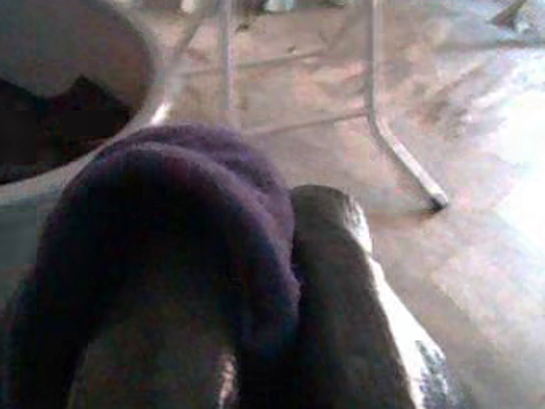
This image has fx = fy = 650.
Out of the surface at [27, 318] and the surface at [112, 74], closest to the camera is the surface at [27, 318].
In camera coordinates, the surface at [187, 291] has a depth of 0.062 metres.
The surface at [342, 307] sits 0.063 metres from the camera.
